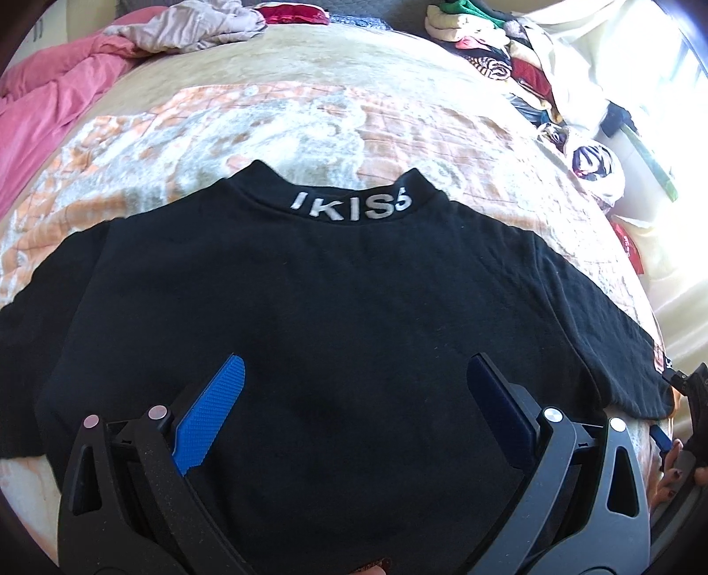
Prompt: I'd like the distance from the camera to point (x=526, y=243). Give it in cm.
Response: 21.1 centimetres

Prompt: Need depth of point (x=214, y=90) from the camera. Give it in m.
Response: 0.293 metres

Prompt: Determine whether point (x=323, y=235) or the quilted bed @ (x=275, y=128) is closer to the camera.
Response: Point (x=323, y=235)

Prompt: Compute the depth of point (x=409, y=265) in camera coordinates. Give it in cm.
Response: 17.8 centimetres

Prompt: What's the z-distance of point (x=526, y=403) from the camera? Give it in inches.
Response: 2.7 inches

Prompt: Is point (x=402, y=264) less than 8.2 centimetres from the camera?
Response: No

